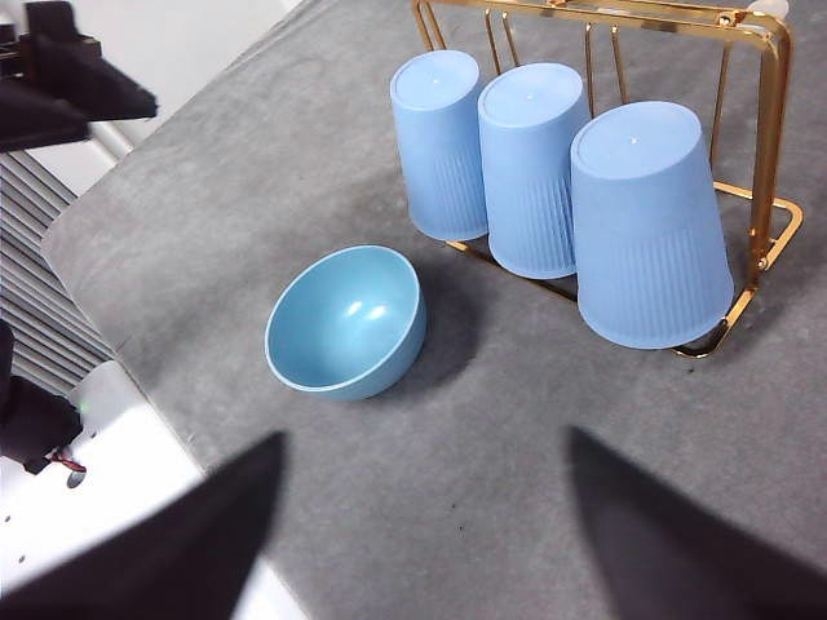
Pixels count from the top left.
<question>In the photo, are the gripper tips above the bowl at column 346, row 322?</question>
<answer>No.</answer>
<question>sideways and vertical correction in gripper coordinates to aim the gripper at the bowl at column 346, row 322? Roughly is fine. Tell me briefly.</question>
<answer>Shift 2in left and 4in down.</answer>
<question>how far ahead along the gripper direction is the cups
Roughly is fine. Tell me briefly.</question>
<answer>Approximately 6in.</answer>
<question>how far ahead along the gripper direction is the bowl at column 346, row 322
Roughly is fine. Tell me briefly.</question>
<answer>Approximately 12in.</answer>
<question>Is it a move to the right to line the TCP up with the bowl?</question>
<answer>no</answer>
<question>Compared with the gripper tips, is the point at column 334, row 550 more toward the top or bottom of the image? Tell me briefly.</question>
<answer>The point at column 334, row 550 is closer to the bottom edge than the gripper tips.</answer>
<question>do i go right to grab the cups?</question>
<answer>yes</answer>
